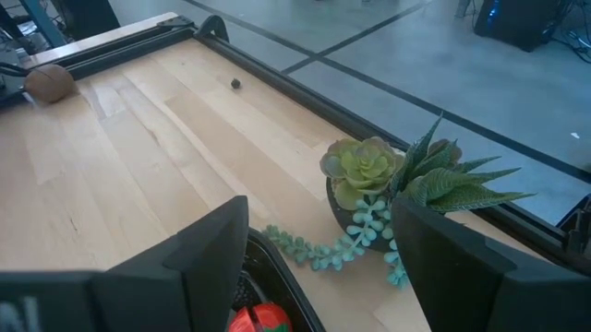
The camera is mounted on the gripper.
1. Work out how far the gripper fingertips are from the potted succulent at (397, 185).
130 millimetres
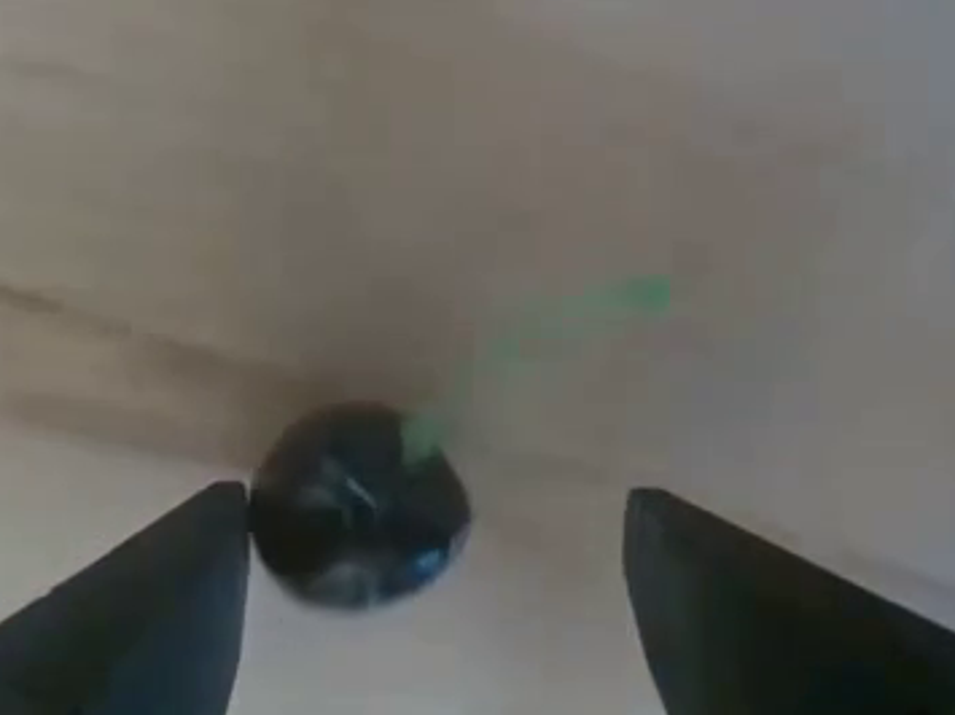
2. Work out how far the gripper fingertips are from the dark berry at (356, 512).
17 millimetres
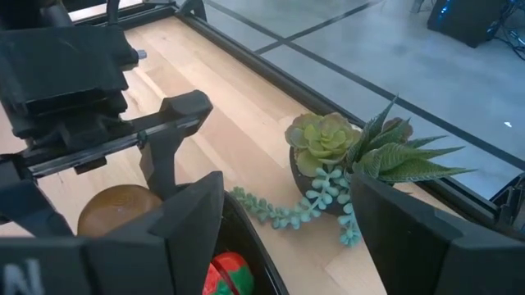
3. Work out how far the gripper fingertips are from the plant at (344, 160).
136 millimetres
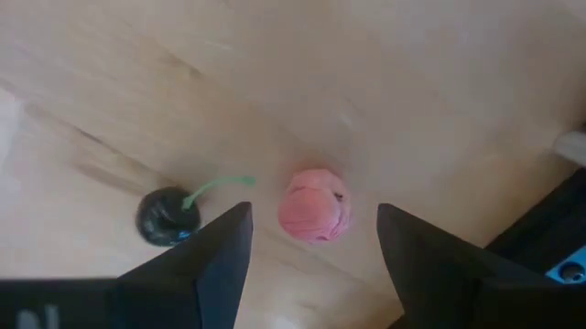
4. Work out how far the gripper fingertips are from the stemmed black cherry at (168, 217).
61 millimetres
